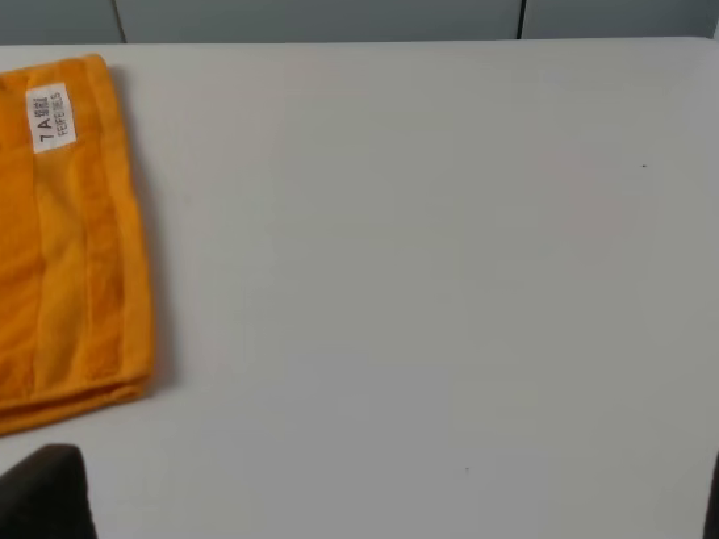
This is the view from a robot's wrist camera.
the spot at pixel 24,305 depth (mm) = 455
farther from viewpoint the spot at pixel 489,502 vs the spot at pixel 568,316 = spot at pixel 568,316
the spot at pixel 312,189 depth beyond the spot at pixel 166,342 (mm) = 75
depth reading for the spot at pixel 221,283 (mm) = 474
the spot at pixel 13,354 depth estimate (mm) = 435
